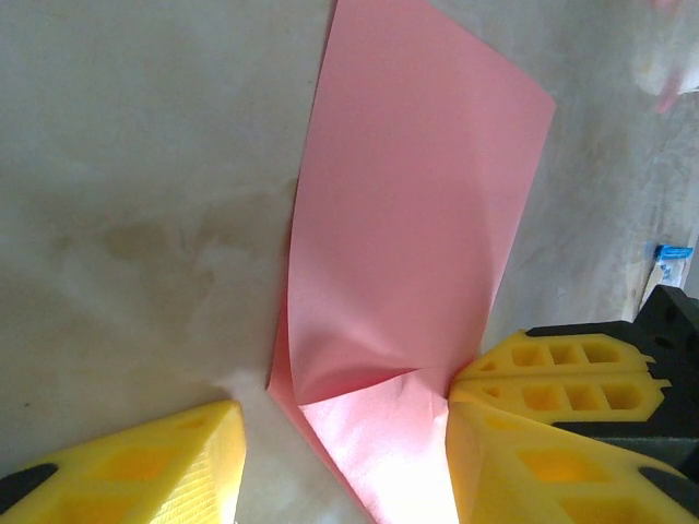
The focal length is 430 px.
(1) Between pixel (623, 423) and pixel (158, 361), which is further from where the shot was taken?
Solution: Pixel (623, 423).
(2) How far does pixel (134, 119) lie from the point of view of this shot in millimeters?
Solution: 67 mm.
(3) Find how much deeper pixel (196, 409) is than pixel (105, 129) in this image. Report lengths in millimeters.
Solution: 20 mm.
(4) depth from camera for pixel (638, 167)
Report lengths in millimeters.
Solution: 265 mm.
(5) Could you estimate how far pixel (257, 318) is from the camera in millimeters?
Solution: 92 mm.
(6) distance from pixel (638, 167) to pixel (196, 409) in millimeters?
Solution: 294 mm.
